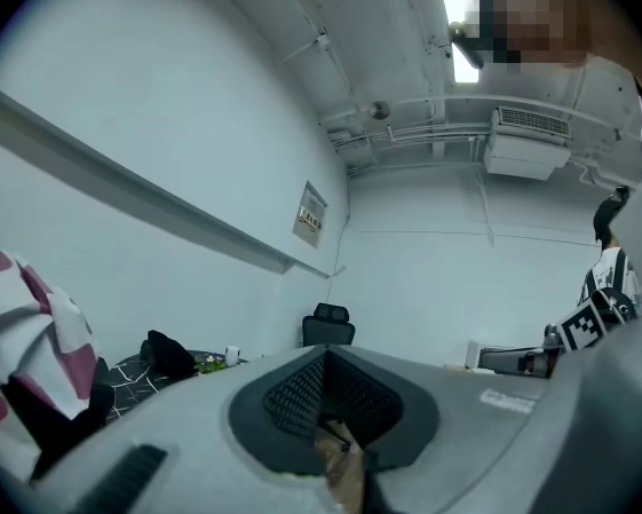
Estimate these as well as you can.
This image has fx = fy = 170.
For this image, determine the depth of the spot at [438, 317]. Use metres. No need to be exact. 1.5
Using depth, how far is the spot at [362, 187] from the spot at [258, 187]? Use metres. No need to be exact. 1.7
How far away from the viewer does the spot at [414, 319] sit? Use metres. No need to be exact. 1.6
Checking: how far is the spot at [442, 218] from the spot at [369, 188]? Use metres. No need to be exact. 1.0
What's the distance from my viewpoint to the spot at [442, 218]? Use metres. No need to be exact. 1.7
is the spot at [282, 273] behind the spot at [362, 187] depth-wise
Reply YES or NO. NO
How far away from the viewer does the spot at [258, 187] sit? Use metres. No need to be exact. 1.1
